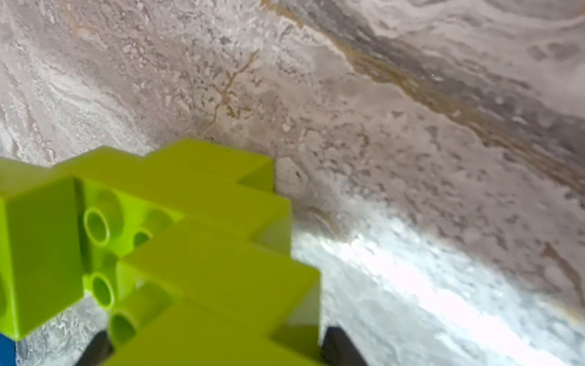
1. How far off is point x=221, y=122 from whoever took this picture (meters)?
I'd say 0.140 m.
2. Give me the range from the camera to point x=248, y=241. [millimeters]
It's about 95 mm away.
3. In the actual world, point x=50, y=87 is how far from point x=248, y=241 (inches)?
My estimate is 4.7 in.
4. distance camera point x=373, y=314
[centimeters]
Roughly 13.9 cm.
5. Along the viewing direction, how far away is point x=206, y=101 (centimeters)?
Close to 14.0 cm.
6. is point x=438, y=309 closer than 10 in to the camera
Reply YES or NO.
YES.
